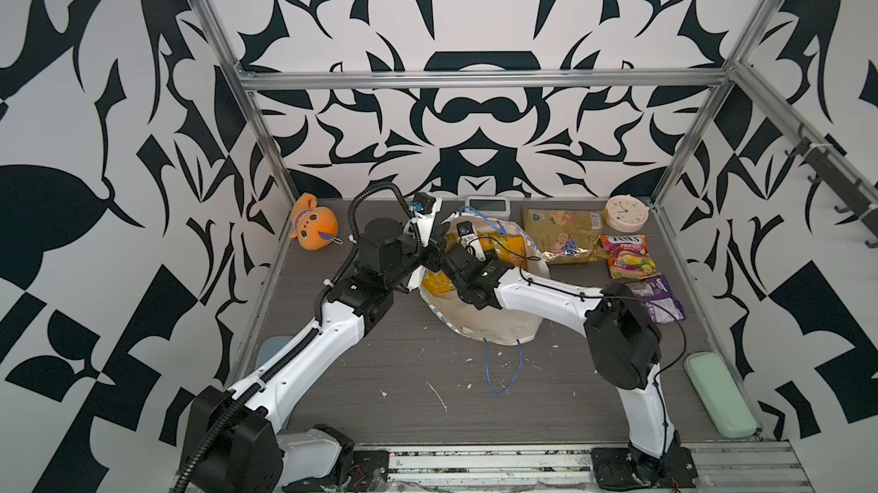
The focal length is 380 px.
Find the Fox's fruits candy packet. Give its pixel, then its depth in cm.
(627, 257), 105.5 cm
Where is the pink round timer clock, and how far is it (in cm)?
(626, 213), 116.7 cm
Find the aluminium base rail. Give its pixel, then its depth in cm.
(420, 487), 73.9 cm
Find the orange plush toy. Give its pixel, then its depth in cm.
(321, 227), 105.0 cm
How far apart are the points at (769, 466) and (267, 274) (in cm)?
128.8
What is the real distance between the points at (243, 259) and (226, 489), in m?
0.710
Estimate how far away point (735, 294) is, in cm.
94.2
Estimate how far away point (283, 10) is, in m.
0.843
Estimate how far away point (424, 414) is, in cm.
82.3
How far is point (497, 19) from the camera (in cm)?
86.4
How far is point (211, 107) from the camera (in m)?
0.892
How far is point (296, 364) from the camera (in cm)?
46.8
